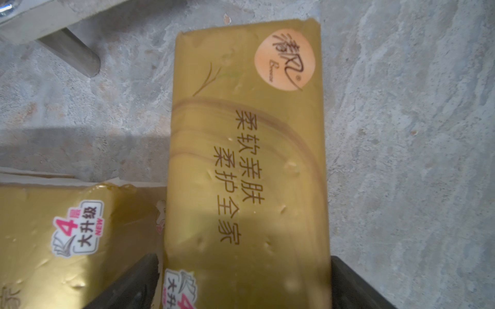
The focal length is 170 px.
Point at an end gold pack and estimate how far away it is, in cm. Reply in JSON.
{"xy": [248, 241], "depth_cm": 7.4}
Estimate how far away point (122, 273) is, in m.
0.10
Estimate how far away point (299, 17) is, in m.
0.17
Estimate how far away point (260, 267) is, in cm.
7.3
